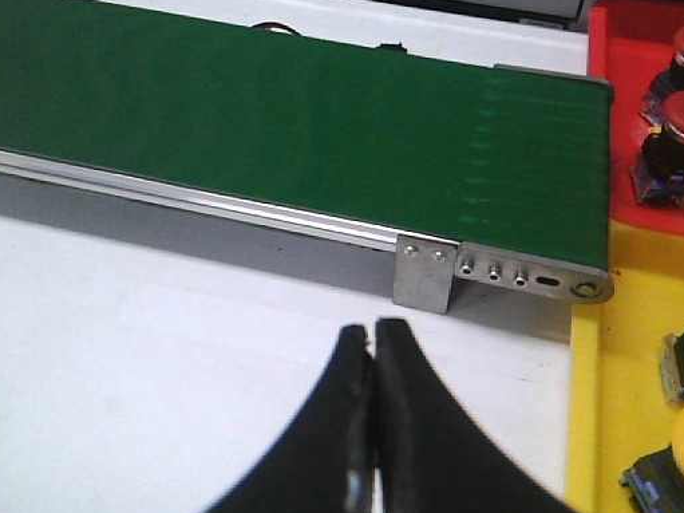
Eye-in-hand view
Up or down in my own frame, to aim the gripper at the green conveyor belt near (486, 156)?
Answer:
Down
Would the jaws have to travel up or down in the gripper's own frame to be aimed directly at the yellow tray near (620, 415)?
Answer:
Down
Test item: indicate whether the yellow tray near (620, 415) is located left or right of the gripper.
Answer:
Right
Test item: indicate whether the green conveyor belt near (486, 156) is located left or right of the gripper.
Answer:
Right
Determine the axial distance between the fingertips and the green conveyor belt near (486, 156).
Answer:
273 millimetres
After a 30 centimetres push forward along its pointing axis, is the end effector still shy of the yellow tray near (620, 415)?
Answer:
No
